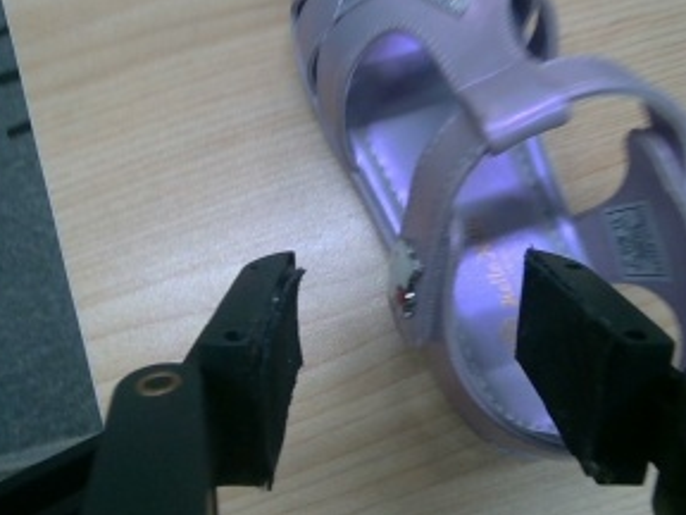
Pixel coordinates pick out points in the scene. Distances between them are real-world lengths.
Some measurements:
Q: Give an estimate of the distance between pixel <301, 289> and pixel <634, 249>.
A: 3.8 inches
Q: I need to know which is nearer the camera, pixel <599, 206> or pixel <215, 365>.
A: pixel <215, 365>
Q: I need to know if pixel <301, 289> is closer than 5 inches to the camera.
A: no
